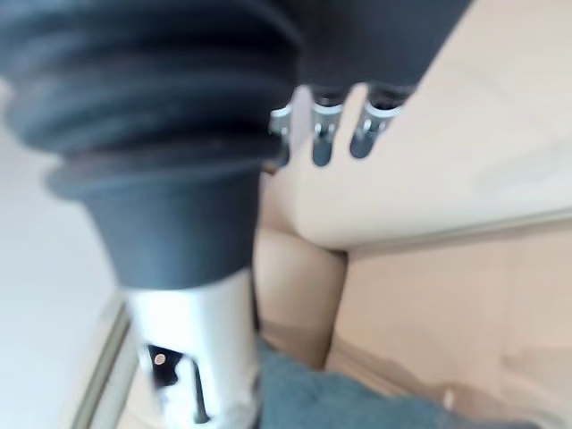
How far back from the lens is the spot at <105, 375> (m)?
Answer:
0.497
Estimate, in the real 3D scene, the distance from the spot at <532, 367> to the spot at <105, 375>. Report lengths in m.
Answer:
0.616
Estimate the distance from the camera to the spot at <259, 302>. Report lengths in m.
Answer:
0.506
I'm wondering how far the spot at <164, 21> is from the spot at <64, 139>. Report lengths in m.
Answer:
0.026
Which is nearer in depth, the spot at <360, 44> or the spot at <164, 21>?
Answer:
spot at <164, 21>
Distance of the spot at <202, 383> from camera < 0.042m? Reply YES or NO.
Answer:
NO
